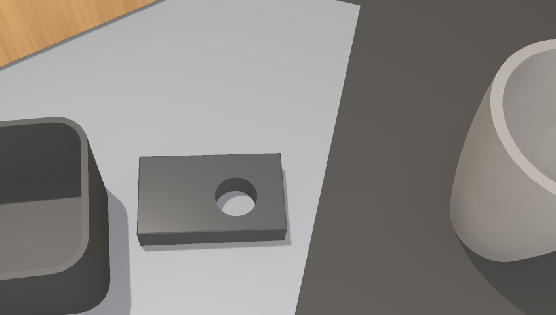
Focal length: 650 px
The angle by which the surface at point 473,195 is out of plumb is 9 degrees.
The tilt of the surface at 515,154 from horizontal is 1 degree.
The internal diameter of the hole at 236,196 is 20 mm.
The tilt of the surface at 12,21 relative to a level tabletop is 66 degrees.
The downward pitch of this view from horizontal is 61 degrees.
